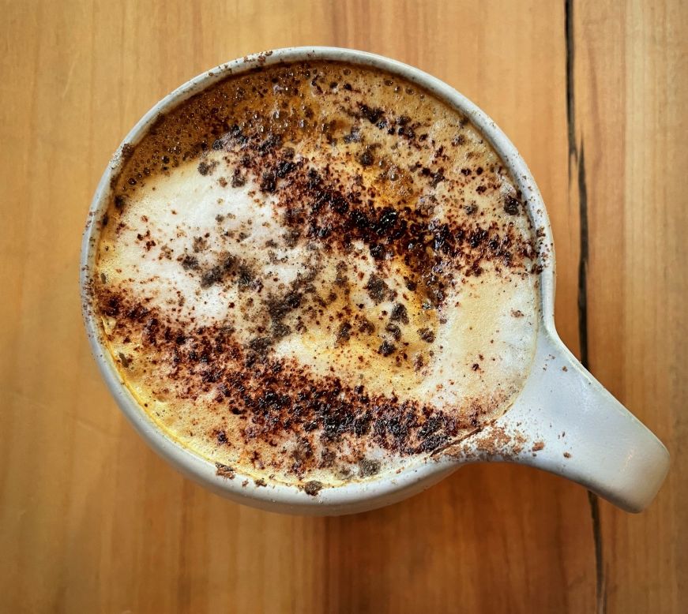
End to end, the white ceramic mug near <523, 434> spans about 12.8 cm.
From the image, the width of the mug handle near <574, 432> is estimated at 2.0 cm.
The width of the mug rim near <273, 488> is 9.7 cm.
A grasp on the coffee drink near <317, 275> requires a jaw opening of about 9.2 cm.
